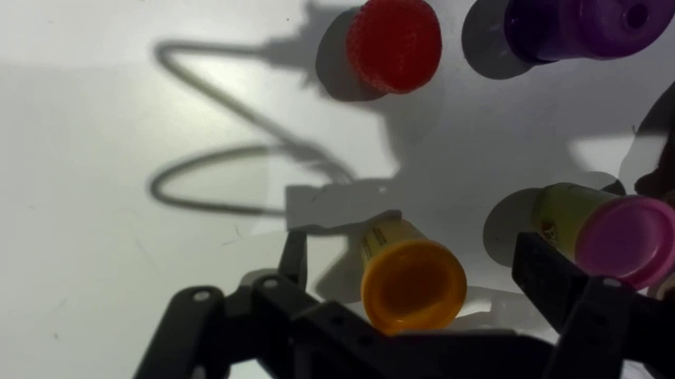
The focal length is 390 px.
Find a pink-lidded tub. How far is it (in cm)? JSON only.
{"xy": [623, 239], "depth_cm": 19.2}
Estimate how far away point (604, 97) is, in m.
0.225
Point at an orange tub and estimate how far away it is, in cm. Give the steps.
Pixel: (414, 287)
Endpoints: (362, 275), (465, 275)
Span in the image = 465 − 362 = 103 px
Actual span ≈ 4.9 cm
Depth = focal length × actual span / span in the image = 390 × 4.9 / 103 = 18.6 cm
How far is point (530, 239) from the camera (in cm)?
14.8
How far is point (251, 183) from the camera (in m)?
0.220
